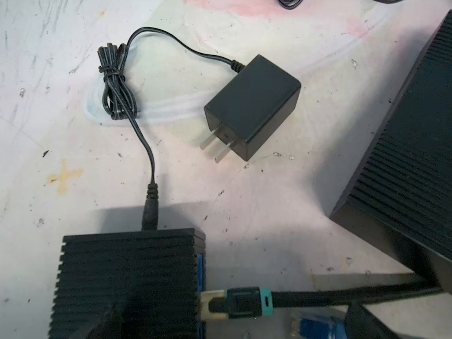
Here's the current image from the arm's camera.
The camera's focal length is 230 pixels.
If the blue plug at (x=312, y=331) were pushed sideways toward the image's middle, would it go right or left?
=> left
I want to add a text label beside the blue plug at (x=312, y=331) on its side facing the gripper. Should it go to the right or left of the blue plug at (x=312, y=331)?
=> left
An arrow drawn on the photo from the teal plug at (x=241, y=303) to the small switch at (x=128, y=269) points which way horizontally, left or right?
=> left
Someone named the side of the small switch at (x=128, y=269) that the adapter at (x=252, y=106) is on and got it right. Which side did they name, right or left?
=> right
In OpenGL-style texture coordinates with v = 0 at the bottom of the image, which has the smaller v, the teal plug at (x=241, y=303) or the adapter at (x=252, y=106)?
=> the teal plug
